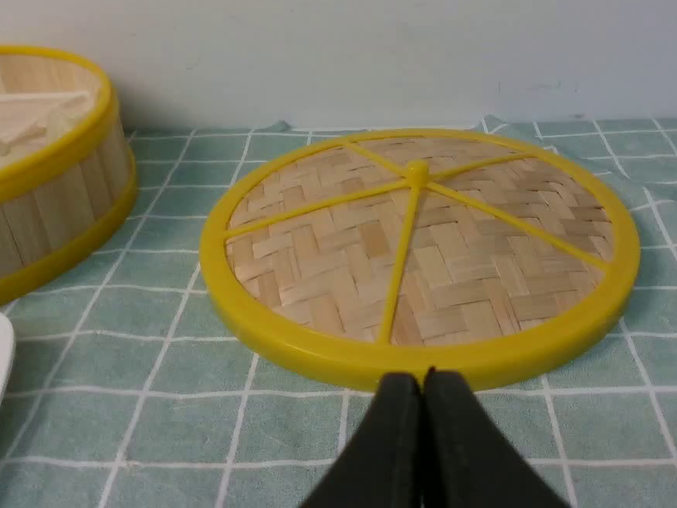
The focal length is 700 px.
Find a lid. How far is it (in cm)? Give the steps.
Pixel: (430, 244)
Edge pixels: (202, 265), (638, 252)
Apparent size = sqrt((638 - 202)**2 + (265 - 252)**2) = 436 px
True size ~ 22.4 cm
Depth = focal length * true size / apparent size = 700 * 22.4 / 436 = 36.0 cm
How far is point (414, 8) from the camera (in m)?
0.498
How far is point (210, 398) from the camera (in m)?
0.309
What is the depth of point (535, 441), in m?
0.281
